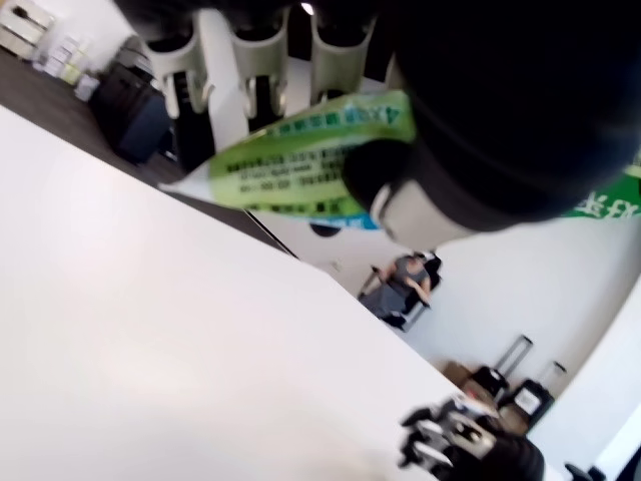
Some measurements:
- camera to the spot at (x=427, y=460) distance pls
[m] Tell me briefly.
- Depth: 0.24 metres.
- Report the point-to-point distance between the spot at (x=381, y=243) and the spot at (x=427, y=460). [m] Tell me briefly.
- Approximately 3.87 metres.
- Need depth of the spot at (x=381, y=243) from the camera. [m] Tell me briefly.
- 4.07 metres.
